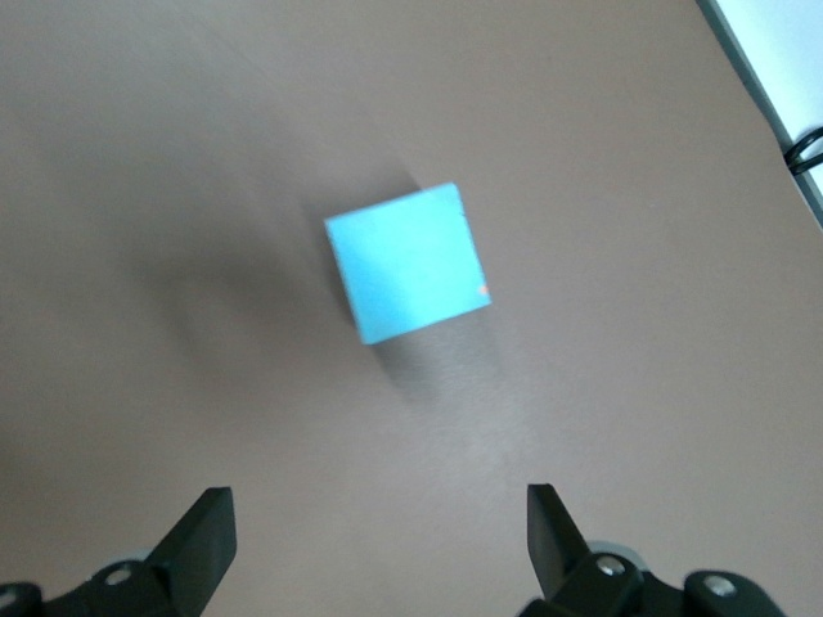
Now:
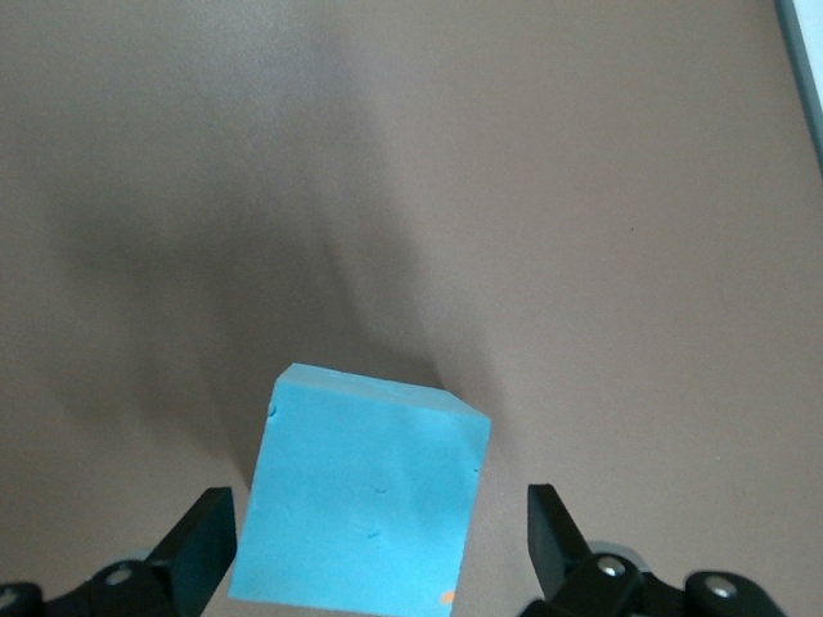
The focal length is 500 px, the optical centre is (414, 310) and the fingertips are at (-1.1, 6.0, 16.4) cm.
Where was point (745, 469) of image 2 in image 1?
[673, 211]
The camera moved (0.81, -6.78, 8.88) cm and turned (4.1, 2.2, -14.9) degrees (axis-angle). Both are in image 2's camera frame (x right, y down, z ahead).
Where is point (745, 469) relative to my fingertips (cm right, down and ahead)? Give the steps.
Same point in image 1: (673, 211)
Lens distortion: small
With the camera's turn undone = (673, 211) rotated by (-4.1, -2.2, 14.9) degrees = (659, 314)
Disparity in y = 314 - 469 = -155 px
Pixels from centre = 314 - 310 = 4 px
Depth = (focal length * move down - pixels from centre * move ahead) / disparity = (500 * (-6.78) - 4 * 8.88) / (-155) = (-3390 - 35.52) / (-155) = -3425.52 / (-155) = 22.1 cm
Right of the camera ~ 14.8 cm
Down from the camera ~ 7.2 cm
From the fingertips = (right, down, depth) - fingertips = (14.8, 7.2, 22.1) - (-1.1, 6.0, 16.4) = (15.9, 1.2, 5.7) cm
Would the fingertips close on that exact spot? no
